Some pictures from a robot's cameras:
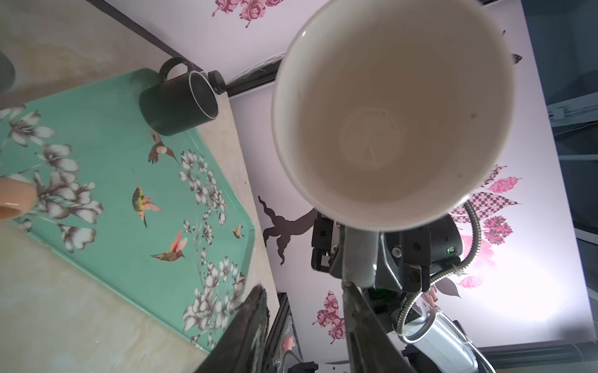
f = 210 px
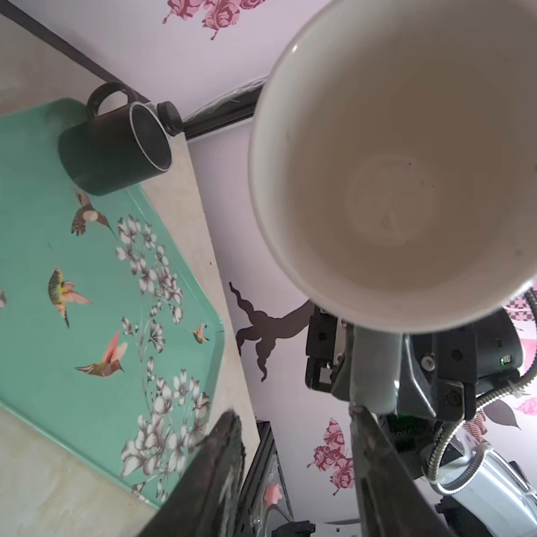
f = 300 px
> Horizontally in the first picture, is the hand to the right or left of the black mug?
right
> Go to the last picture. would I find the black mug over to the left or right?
left
